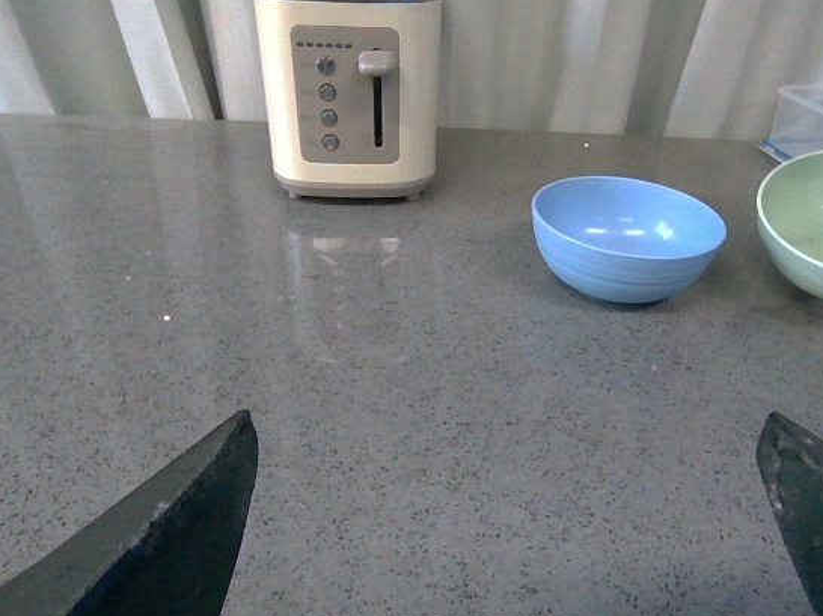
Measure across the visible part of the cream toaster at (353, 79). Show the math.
Physical span ~ 14.5 cm
Edges: (263, 79), (437, 79)
Apparent span = 437 - 263 = 174 px
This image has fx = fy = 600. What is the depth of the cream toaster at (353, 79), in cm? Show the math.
Distance = focal length * physical span / apparent span = 600 * 14.5 / 174 = 50.0 cm
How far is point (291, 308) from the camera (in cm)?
41.1
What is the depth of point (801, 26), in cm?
71.5
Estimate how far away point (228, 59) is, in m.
0.725
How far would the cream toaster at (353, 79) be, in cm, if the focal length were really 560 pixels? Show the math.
Distance = focal length * physical span / apparent span = 560 * 14.5 / 174 = 46.7 cm
